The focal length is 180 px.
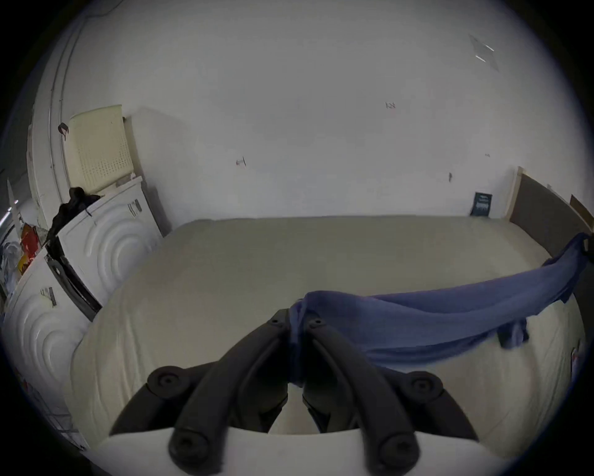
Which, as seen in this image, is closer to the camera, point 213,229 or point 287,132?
point 287,132

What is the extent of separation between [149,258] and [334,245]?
78.4cm

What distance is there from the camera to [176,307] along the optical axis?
0.385 m

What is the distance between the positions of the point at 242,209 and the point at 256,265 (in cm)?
41.5

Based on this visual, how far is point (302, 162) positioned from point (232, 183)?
1.121 ft

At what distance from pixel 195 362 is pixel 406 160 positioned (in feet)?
3.086

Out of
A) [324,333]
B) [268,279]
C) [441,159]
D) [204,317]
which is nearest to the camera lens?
[324,333]

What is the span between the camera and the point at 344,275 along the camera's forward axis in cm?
43.9

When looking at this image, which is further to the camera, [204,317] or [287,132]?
[287,132]

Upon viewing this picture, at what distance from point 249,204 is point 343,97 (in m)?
0.621

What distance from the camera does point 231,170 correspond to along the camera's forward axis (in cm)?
72.3

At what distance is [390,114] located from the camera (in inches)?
19.93

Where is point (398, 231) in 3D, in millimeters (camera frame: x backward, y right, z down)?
(-584, 372, -29)

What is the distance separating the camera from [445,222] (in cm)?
59.2

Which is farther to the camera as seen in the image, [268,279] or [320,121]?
[320,121]

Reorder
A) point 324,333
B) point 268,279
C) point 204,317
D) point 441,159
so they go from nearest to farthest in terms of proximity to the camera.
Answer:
point 324,333 → point 204,317 → point 268,279 → point 441,159

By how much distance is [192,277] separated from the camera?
48.3 centimetres

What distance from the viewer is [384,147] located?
586 mm

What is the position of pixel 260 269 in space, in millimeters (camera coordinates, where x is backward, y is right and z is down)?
(-494, -107, 89)

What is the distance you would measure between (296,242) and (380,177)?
447 mm

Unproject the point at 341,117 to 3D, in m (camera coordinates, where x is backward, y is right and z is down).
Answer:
(-0.551, 0.164, -0.459)

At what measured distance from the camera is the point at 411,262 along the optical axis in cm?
43.8

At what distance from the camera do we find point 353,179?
2.231ft
